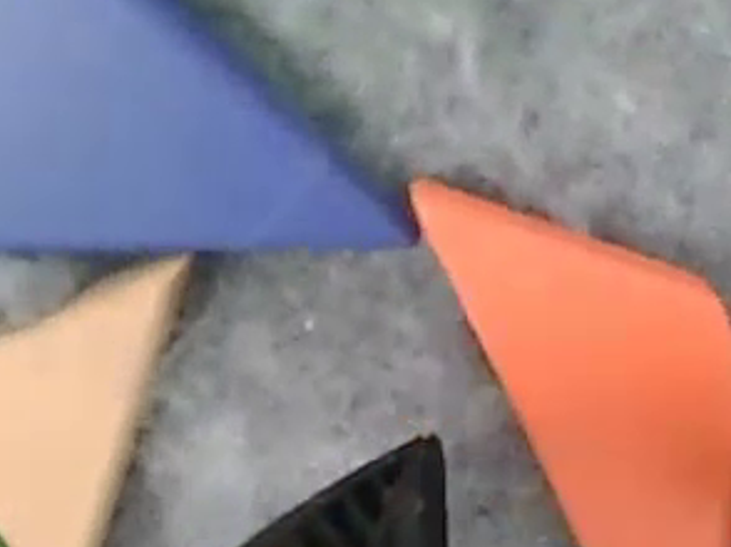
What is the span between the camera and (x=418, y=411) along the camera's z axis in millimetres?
131

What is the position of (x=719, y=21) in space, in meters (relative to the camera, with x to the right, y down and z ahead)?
(0.037, -0.027, 0.115)

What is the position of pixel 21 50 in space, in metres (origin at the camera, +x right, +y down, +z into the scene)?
(-0.032, -0.021, 0.112)

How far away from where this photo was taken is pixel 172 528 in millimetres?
137

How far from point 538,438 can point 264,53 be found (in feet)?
0.167

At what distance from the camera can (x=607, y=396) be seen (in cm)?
12.3

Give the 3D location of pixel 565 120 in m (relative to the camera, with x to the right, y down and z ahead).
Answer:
(0.021, -0.016, 0.119)

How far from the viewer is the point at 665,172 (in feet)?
0.394

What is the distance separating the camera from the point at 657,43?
0.116 meters

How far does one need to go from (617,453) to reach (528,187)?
3.2 centimetres

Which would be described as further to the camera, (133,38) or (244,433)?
(244,433)

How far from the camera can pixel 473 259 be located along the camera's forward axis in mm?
118

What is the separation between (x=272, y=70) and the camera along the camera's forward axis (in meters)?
0.118

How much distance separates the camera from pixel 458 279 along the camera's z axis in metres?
0.119

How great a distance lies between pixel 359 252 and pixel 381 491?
0.026 m

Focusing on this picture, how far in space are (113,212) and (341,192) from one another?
22mm

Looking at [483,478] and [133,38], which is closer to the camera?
[133,38]

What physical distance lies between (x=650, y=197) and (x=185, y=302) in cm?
5.2

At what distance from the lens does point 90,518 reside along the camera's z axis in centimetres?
13.0

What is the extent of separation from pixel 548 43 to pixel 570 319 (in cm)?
2.9
